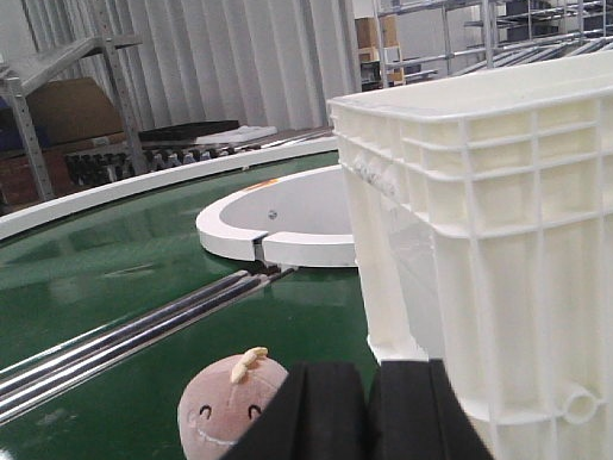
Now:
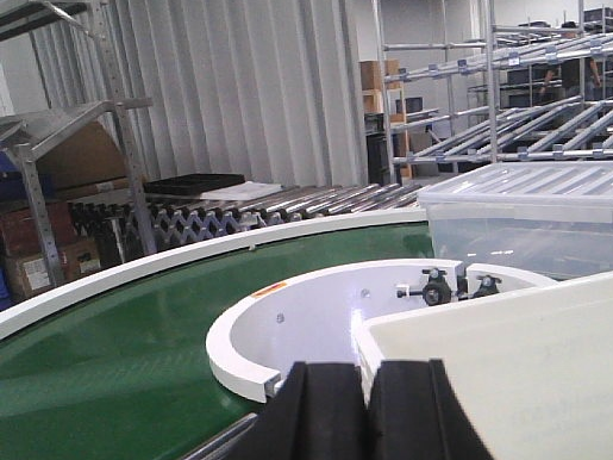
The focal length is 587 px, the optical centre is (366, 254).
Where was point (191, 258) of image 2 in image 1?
[183, 177]
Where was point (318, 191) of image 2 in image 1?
[313, 131]
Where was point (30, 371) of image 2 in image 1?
[22, 260]
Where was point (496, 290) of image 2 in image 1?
hidden
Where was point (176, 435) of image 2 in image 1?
[166, 290]
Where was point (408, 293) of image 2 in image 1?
hidden
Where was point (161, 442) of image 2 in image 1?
[150, 295]
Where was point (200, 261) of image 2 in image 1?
[192, 181]
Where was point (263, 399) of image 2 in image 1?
[252, 258]
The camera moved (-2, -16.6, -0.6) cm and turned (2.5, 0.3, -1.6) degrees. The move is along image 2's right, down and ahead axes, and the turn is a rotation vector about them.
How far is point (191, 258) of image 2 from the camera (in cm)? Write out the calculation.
Same point in image 1: (183, 177)
Lens distortion: small
With the camera's turn undone = (183, 177) rotated by (-2.5, -0.3, 1.6) degrees = (182, 198)
Shift in y = 198 - 258 = -60 px
Pixels from centre = 198 - 254 = -56 px
Depth = (focal length * move down - pixels from centre * move ahead) / shift = (587 * (-16.6) - (-56) * (-0.6)) / (-60) = (-9744.2 - 33.6) / (-60) = -9777.8 / (-60) = 163.0 cm
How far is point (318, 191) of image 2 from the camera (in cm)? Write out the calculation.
Same point in image 1: (313, 131)
Lens distortion: small
With the camera's turn undone = (313, 131) rotated by (-2.5, -0.3, 1.6) degrees = (313, 156)
Shift in y = 156 - 191 = -35 px
Pixels from centre = 156 - 254 = -98 px
Depth = (focal length * move down - pixels from centre * move ahead) / shift = (587 * (-16.6) - (-98) * (-0.6)) / (-35) = (-9744.2 - 58.8) / (-35) = -9803 / (-35) = 280.1 cm
